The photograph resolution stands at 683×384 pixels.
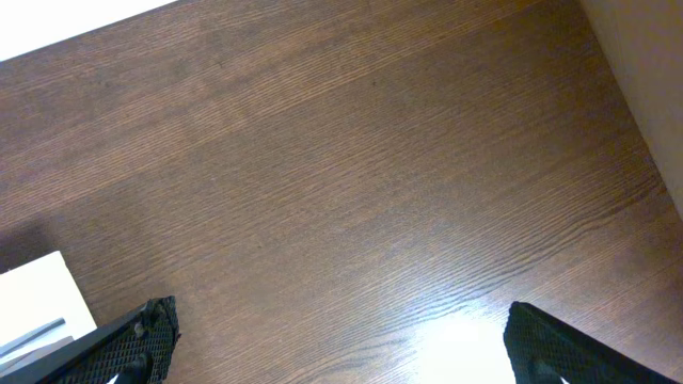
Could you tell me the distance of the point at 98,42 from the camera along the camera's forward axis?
34.1cm

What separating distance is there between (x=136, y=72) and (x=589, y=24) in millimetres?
519

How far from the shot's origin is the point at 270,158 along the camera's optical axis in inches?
14.02

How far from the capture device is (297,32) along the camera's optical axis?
36.8cm

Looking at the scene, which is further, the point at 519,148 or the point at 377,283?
the point at 519,148

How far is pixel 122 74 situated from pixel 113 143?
7.0 centimetres

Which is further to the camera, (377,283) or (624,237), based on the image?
(624,237)

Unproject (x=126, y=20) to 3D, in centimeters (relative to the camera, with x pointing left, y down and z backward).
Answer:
(21.4, -17.1, -34.6)

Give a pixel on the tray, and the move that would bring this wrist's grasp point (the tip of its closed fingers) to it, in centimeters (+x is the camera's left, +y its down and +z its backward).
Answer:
(32, 299), offset (27.6, 6.3, -21.5)

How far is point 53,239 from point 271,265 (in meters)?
0.206

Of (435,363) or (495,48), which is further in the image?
(495,48)

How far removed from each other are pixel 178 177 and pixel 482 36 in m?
0.368

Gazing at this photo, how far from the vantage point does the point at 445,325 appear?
0.369 m

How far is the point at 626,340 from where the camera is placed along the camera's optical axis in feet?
1.300

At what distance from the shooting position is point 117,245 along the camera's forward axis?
0.332 metres

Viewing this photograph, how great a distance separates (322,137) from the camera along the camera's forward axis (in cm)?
36.5

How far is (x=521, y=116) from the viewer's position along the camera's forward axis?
15.58 inches

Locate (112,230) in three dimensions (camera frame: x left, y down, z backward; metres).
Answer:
(0.219, 0.039, -0.332)
